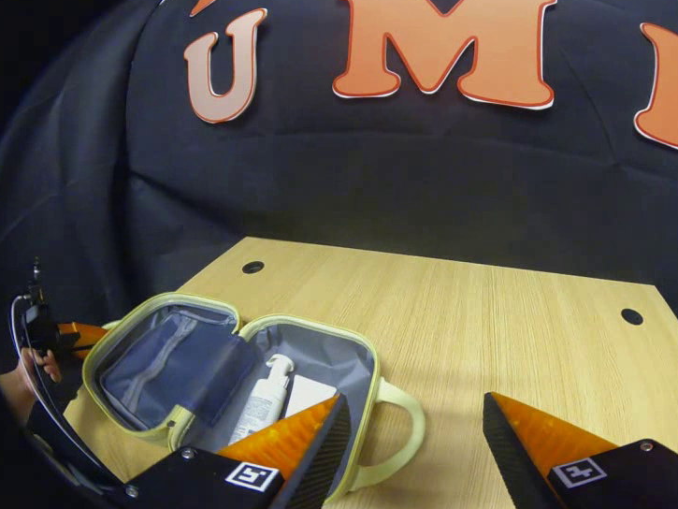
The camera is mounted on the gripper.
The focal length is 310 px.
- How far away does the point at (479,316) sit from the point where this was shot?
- Roughly 478 mm
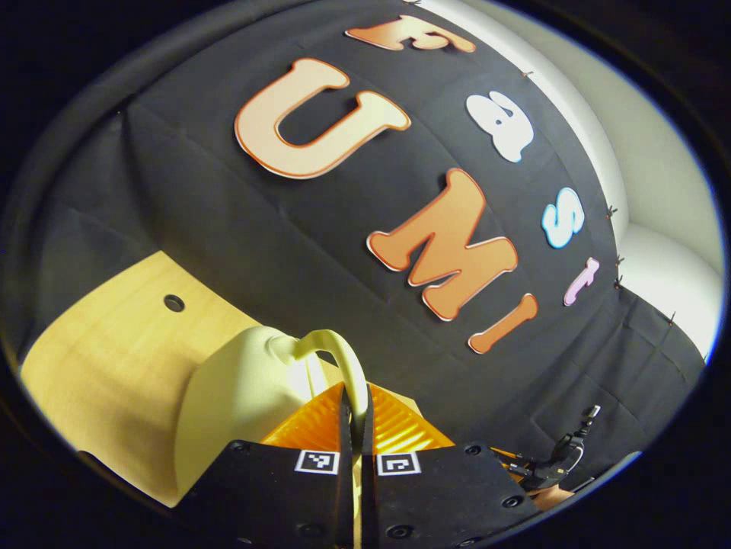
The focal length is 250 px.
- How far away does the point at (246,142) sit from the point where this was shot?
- Roughly 440 mm
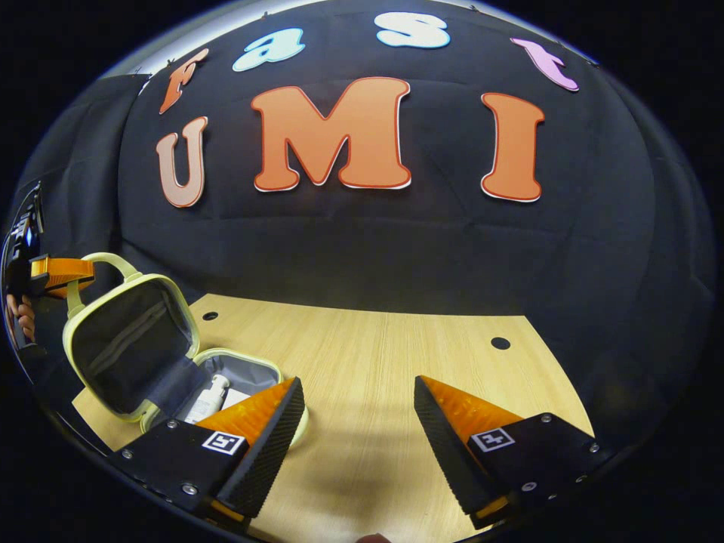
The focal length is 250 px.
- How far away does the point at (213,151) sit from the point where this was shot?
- Roughly 490 mm
